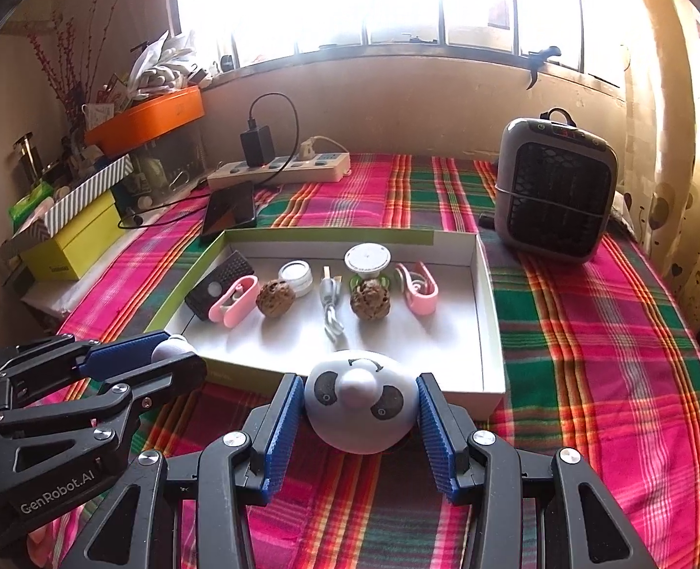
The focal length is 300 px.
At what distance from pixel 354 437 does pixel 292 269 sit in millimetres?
170

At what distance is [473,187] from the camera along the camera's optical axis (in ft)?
1.292

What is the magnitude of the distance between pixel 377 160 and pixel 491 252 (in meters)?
0.307

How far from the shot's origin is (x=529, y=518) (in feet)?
0.330

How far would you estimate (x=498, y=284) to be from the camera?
23.8 cm

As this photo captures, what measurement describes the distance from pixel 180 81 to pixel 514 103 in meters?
0.634

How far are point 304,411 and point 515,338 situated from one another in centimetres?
16.3

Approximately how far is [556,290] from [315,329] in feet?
0.697

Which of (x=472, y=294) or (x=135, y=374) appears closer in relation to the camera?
(x=135, y=374)

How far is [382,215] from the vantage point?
1.110 feet

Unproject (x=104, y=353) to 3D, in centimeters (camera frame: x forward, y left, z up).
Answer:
(11.1, 12.4, -3.2)

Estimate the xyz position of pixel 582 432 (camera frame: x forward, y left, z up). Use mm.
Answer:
(129, -146, -90)

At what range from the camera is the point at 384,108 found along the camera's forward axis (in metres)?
0.496

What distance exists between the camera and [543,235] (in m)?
0.237

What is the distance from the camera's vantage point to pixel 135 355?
0.127 m

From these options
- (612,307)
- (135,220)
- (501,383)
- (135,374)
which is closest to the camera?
(135,374)

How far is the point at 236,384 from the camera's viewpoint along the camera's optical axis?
0.177 m

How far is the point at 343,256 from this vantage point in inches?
10.78

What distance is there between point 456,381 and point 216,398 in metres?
0.161

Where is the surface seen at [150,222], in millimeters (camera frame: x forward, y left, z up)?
(437, 350, 115)

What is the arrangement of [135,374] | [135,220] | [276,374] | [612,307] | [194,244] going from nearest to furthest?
[135,374] → [276,374] → [612,307] → [194,244] → [135,220]

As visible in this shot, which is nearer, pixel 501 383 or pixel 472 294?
pixel 501 383

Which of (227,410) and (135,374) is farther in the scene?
(227,410)
